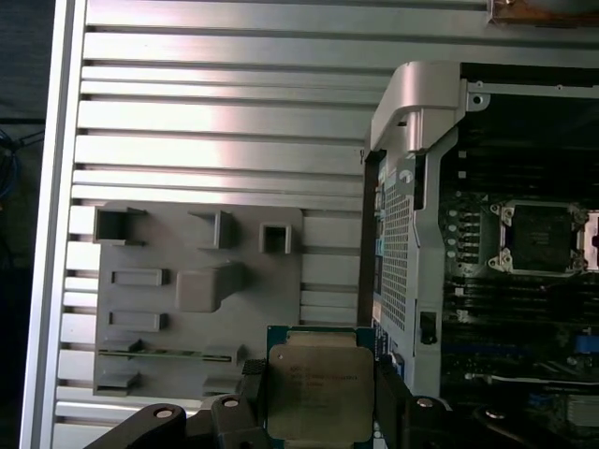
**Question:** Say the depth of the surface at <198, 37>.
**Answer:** Approx. 16.5 inches

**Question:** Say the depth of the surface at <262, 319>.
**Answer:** Approx. 15.5 inches

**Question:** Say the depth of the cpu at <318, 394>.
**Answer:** Approx. 5.9 inches

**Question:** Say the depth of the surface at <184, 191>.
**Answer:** Approx. 16.1 inches

